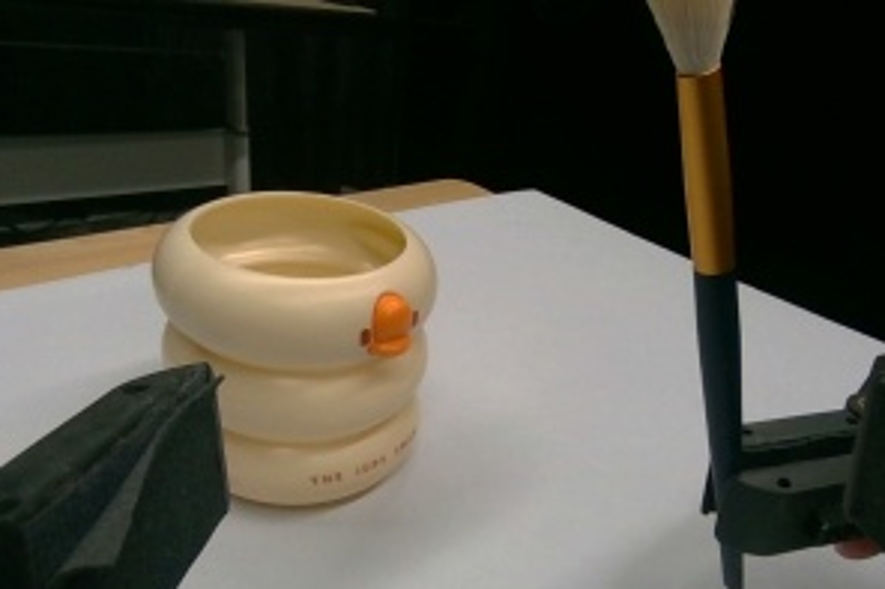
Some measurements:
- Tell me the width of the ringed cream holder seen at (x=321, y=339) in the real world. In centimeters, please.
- approx. 9.7cm
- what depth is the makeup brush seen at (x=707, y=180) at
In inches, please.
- approx. 4.3in
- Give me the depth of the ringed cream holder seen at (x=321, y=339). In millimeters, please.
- approx. 212mm
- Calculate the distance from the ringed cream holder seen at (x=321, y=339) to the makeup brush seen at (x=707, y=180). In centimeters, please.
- approx. 13.8cm
